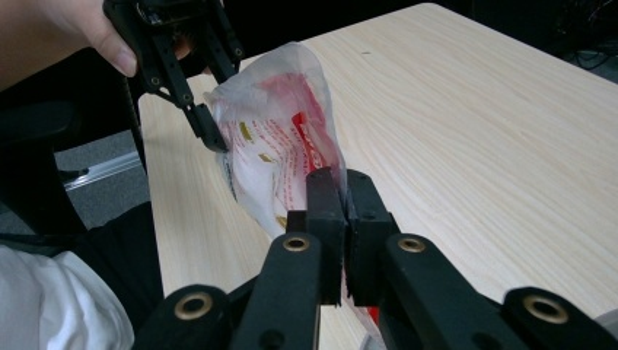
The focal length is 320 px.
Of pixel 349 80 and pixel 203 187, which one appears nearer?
pixel 203 187

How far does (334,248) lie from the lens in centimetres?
7.9

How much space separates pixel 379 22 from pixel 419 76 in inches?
7.79

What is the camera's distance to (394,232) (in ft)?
0.258

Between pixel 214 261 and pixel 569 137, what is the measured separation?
1.356 ft

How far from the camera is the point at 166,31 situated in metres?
0.219

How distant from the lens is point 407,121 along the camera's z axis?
1.342 ft

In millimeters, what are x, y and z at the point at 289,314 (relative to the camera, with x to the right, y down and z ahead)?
(-3, 23, 52)

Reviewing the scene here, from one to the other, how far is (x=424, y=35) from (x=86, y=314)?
61.8 centimetres

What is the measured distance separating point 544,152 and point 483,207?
0.113 meters

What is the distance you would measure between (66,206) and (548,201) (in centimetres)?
64.3

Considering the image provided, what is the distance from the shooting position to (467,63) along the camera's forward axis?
19.04 inches

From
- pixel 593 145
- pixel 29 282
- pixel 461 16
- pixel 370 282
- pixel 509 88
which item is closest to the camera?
pixel 370 282

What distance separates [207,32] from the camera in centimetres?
24.3

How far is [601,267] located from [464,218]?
0.356 ft

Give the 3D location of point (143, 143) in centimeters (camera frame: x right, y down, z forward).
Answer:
(-23.1, -4.4, 44.2)

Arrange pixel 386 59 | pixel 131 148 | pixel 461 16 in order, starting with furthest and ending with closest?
pixel 131 148 → pixel 461 16 → pixel 386 59

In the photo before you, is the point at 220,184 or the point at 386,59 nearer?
the point at 220,184

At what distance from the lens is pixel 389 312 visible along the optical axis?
73 mm

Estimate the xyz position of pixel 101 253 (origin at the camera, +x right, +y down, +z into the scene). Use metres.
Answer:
(-0.264, 0.100, 0.401)

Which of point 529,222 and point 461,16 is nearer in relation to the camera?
point 529,222

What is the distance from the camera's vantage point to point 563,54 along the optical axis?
1465 mm

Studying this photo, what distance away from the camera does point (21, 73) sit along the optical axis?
31.9 cm
